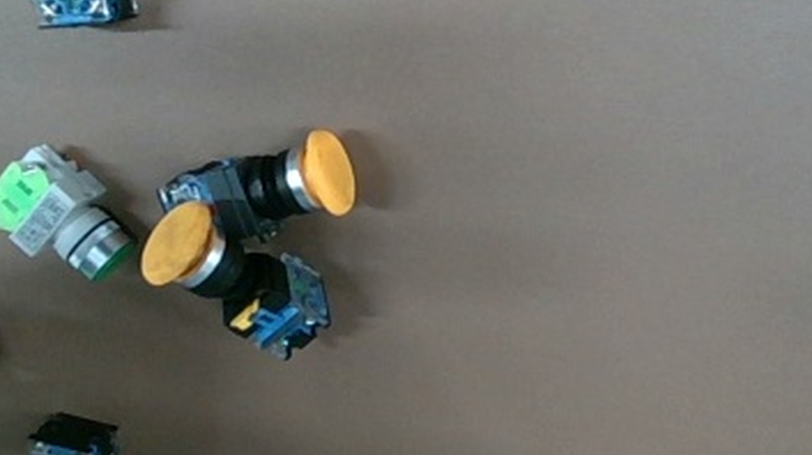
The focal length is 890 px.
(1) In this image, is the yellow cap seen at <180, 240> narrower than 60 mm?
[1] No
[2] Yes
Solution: [2]
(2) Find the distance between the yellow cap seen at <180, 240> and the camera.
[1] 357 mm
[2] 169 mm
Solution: [1]
